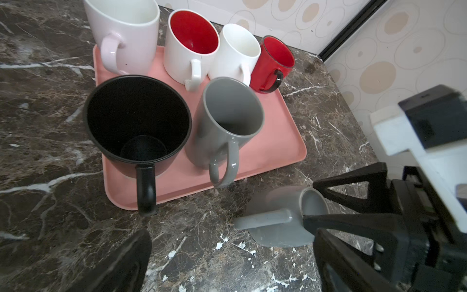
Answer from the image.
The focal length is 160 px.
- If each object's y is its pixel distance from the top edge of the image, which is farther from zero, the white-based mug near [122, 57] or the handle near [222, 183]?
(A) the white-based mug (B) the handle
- B
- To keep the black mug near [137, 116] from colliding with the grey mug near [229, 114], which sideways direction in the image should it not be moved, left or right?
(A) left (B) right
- B
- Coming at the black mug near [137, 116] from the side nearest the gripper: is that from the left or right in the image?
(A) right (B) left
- A
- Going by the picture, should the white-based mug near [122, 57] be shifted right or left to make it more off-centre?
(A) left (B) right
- A
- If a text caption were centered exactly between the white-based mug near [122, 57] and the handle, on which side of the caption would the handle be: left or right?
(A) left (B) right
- B
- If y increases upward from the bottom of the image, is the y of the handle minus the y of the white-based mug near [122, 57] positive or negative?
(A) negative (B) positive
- A
